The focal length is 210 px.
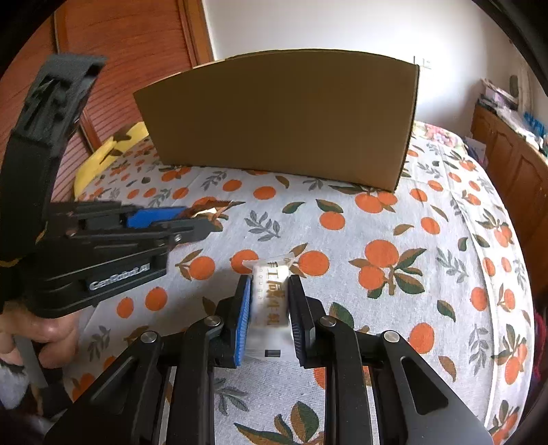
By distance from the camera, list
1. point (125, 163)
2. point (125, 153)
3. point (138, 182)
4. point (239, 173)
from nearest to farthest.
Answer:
point (239, 173) → point (138, 182) → point (125, 163) → point (125, 153)

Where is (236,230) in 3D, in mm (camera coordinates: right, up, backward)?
(-26, -3, -170)

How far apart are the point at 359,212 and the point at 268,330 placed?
121mm

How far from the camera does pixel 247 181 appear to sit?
0.698ft

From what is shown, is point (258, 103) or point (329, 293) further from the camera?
point (258, 103)

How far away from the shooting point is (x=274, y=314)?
101 millimetres

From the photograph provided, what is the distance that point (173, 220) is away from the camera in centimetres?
13.4

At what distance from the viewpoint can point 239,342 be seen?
0.073 meters

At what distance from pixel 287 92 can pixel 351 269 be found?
14.2 centimetres

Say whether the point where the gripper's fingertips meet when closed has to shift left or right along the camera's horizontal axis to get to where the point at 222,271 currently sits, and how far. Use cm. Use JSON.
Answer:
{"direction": "left", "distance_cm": 3.4}

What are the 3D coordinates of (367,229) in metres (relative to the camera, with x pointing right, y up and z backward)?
(0.078, -0.002, -0.153)

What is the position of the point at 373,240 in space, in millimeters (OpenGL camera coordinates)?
(79, -11, -145)

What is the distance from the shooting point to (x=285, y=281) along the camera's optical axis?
114 mm

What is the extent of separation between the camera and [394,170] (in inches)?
6.26

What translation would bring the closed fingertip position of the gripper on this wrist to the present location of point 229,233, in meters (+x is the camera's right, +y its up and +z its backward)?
(-0.032, 0.031, -0.039)

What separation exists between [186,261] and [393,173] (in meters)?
0.191

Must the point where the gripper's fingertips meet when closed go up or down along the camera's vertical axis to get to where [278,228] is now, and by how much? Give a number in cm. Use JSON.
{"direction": "up", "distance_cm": 3.5}

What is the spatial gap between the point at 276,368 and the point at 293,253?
3.11 inches

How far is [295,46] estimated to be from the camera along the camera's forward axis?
1.307m

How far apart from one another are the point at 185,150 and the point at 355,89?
0.667ft

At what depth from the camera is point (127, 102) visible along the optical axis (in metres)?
0.610

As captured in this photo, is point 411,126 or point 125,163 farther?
point 125,163

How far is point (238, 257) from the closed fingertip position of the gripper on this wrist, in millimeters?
35

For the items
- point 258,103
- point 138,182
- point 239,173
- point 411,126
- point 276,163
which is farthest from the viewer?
point 138,182

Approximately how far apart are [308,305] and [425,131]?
1.198 m

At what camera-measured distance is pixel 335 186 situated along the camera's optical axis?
19.1 centimetres

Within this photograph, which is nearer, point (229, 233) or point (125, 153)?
point (229, 233)
